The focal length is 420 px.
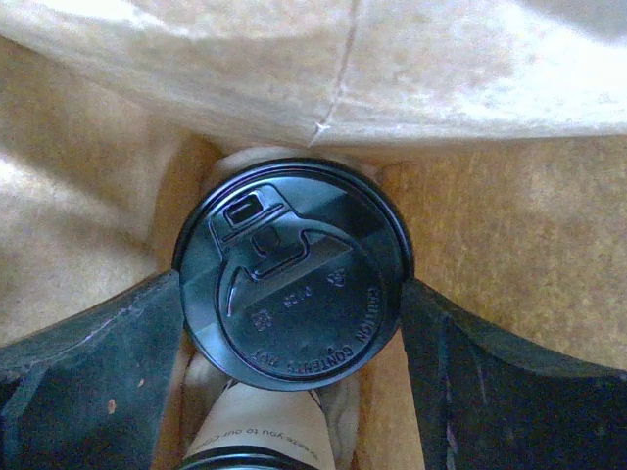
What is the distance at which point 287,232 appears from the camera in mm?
130

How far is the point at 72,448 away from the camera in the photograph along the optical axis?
62 millimetres

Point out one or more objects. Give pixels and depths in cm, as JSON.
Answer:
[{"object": "takeout coffee", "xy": [295, 279], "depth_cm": 13.0}]

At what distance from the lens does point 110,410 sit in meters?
0.071

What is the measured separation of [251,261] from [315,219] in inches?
0.94

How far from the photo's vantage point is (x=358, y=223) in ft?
0.427

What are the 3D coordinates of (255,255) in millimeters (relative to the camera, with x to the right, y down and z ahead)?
(-18, 6, 130)

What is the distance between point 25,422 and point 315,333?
0.086 m

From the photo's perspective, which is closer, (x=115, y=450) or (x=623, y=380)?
(x=623, y=380)

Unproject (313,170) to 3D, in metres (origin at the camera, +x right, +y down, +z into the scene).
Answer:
(0.000, -0.020, 0.130)

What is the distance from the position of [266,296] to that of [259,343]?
0.048ft

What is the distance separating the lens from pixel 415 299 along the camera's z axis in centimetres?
10.8

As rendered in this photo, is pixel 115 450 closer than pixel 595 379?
No

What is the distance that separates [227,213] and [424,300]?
0.064m

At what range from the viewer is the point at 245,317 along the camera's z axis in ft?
0.421

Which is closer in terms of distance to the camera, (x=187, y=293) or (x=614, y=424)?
(x=614, y=424)

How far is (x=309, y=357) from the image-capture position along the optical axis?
0.130 m

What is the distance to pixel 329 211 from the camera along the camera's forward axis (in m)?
0.130
